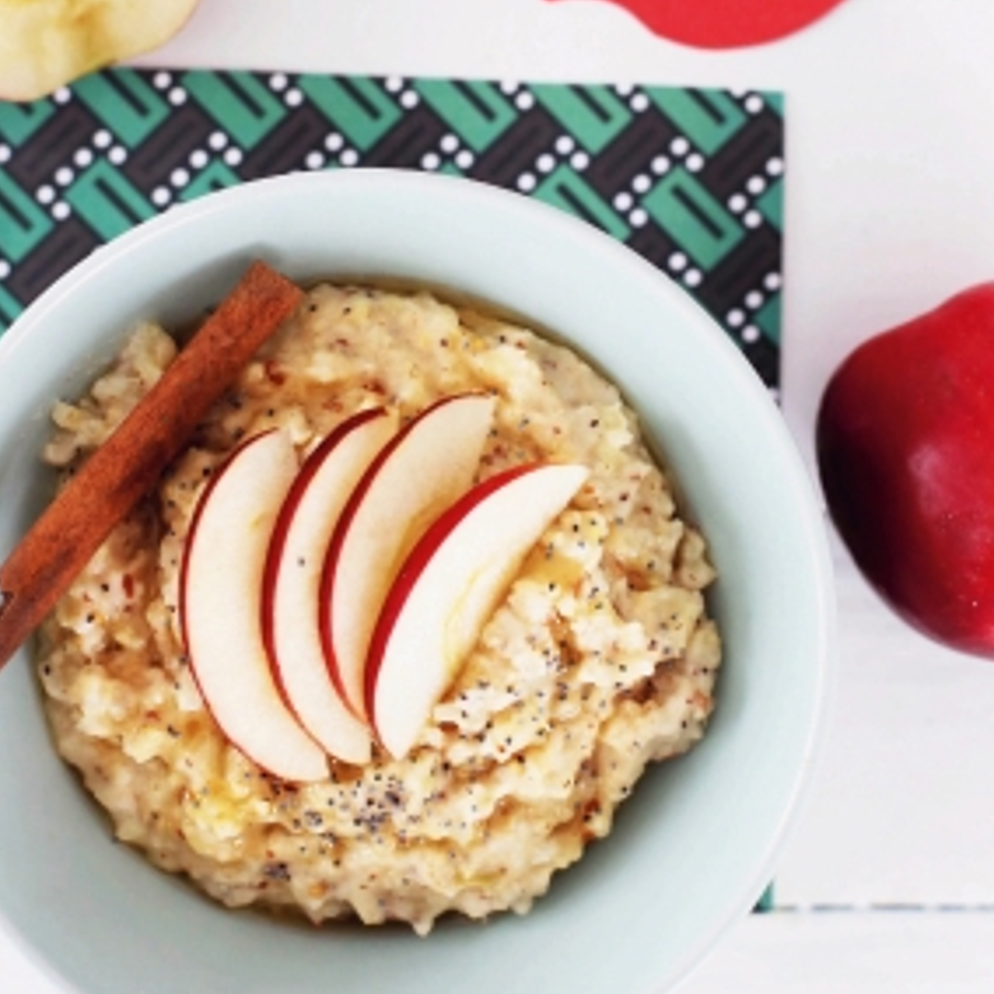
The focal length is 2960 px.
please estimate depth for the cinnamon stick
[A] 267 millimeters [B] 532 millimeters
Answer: [B] 532 millimeters
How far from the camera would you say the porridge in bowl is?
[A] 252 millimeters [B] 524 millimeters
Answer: [B] 524 millimeters
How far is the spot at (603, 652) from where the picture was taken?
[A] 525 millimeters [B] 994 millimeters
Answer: [A] 525 millimeters
